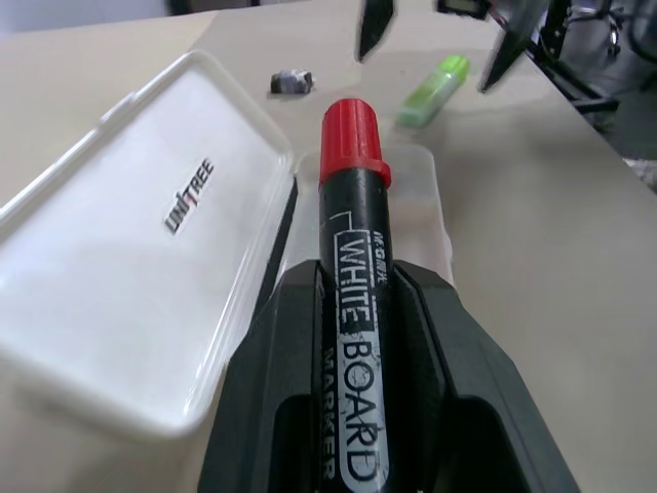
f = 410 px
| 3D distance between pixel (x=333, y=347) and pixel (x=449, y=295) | 0.9 inches. |
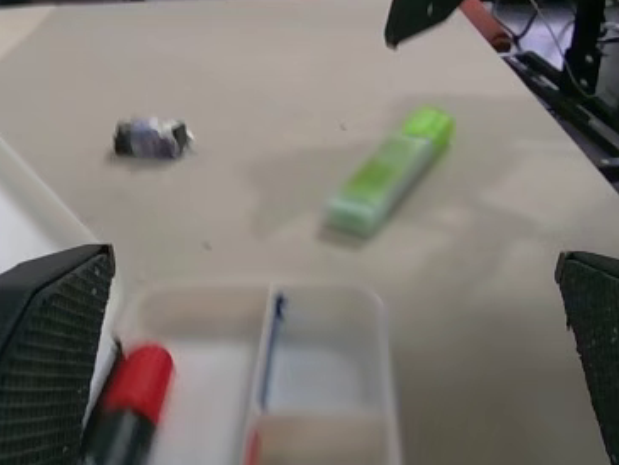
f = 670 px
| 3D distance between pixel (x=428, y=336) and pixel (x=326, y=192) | 4.3 inches. |
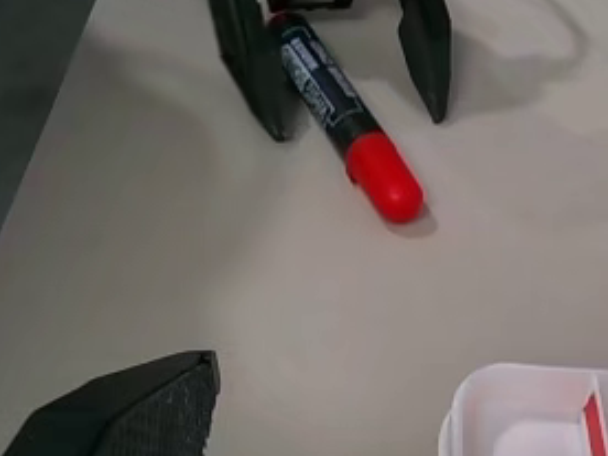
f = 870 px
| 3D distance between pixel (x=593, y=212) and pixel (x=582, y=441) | 4.1 inches. |
